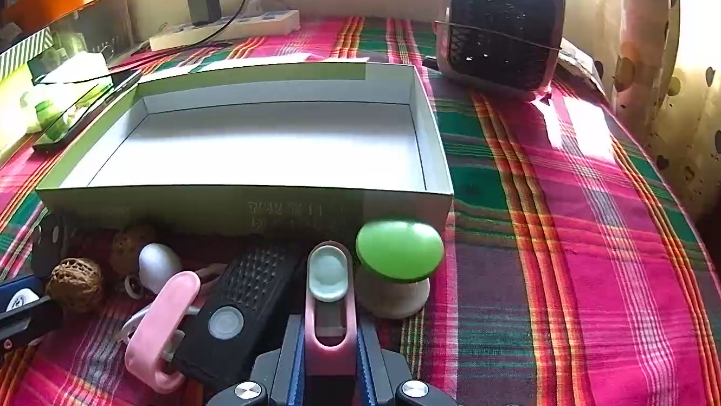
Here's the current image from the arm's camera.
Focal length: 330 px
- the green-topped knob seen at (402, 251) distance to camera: 12.0 cm
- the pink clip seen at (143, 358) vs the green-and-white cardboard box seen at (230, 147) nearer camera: The pink clip
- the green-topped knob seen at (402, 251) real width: 3.3 cm
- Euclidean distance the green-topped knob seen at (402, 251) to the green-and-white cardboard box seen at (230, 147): 15.1 cm
